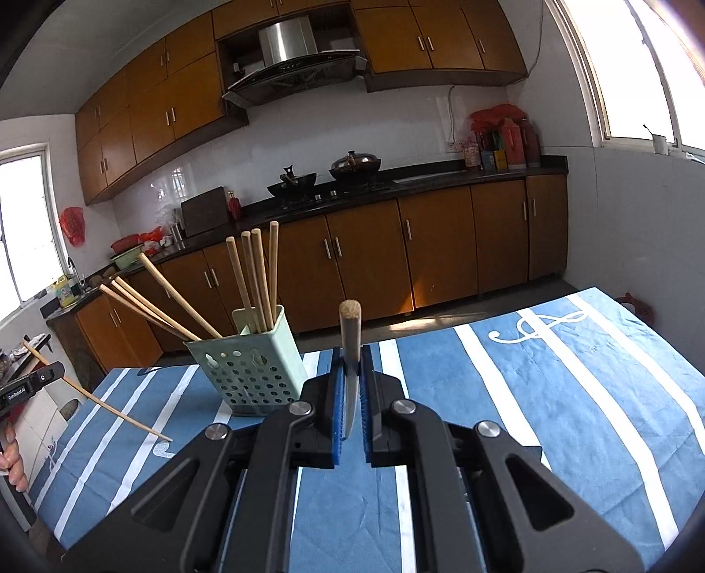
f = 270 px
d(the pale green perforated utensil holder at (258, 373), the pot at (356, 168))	138 centimeters
